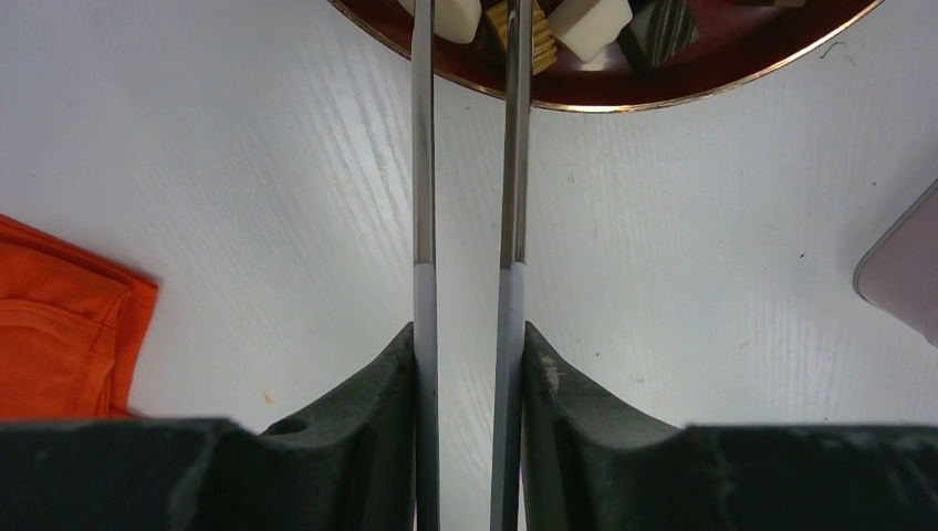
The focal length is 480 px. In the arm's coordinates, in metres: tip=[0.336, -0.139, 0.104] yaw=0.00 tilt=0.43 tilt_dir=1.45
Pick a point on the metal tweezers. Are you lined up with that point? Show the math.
Metal tweezers: at (506, 439)
Where the gripper would land: (461, 221)
Gap right in the image ≈ 0.006 m
Gap up in the image ≈ -0.001 m
Image right, in the arm's axes = (cos(yaw), sin(yaw)) = (cos(0.00), sin(0.00)) = (1.000, 0.000)
Image up, in the arm's axes = (-sin(yaw), cos(yaw)) = (0.000, 1.000)
Move = gap right * image right + gap up * image up = 0.006 * (1.000, 0.000) + (-0.001) * (0.000, 1.000) = (0.006, -0.001) m
New position = tip + move = (0.336, -0.139) + (0.006, -0.001) = (0.342, -0.140) m
Length of the move = sqrt(0.006^2 + (-0.001)^2) = 0.006 m
Lined up (within 0.02 m)? 0.006 < 0.02, so yes
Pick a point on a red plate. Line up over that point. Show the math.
Red plate: at (753, 39)
Where the gripper would land: (461, 221)
Gap right in the image ≈ 0.121 m
Gap up in the image ≈ 0.080 m
Image right, in the arm's axes = (cos(yaw), sin(yaw)) = (cos(0.00), sin(0.00)) = (1.000, 0.000)
Image up, in the arm's axes = (-sin(yaw), cos(yaw)) = (0.000, 1.000)
Move = gap right * image right + gap up * image up = 0.121 * (1.000, 0.000) + 0.080 * (0.000, 1.000) = (0.121, 0.080) m
New position = tip + move = (0.336, -0.139) + (0.121, 0.080) = (0.457, -0.059) m
Length of the move = sqrt(0.121^2 + 0.080^2) = 0.145 m
Already lined up (within 0.02 m)? 0.145 >= 0.02, so no
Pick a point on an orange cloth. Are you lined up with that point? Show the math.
Orange cloth: at (76, 301)
Where the gripper would land: (461, 221)
Gap right in the image ≈ -0.175 m
Gap up in the image ≈ -0.023 m
Image right, in the arm's axes = (cos(yaw), sin(yaw)) = (cos(0.00), sin(0.00)) = (1.000, 0.000)
Image up, in the arm's axes = (-sin(yaw), cos(yaw)) = (0.000, 1.000)
Move = gap right * image right + gap up * image up = -0.175 * (1.000, 0.000) + (-0.023) * (0.000, 1.000) = (-0.175, -0.023) m
New position = tip + move = (0.336, -0.139) + (-0.175, -0.023) = (0.161, -0.162) m
Length of the move = sqrt((-0.175)^2 + (-0.023)^2) = 0.177 m
Lined up (within 0.02 m)? 0.177 >= 0.02, so no
